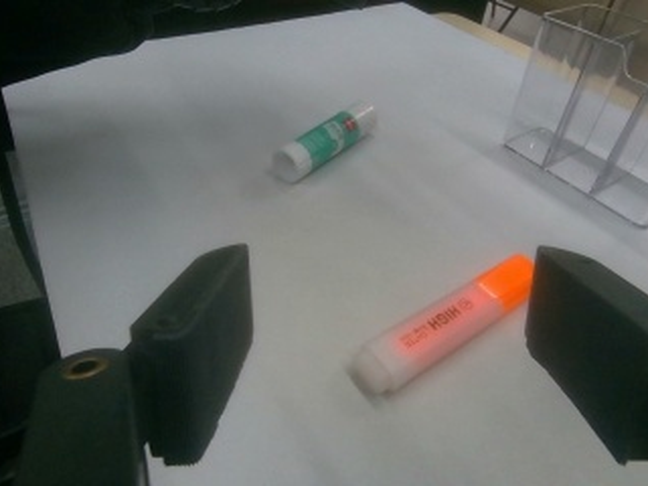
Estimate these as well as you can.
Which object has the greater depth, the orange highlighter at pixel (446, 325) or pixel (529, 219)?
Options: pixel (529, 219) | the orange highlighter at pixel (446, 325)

pixel (529, 219)

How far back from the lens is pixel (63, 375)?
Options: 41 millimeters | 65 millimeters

65 millimeters

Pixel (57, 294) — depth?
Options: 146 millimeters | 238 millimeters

238 millimeters

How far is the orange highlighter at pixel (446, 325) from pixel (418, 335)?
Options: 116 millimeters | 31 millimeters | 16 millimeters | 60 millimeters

16 millimeters

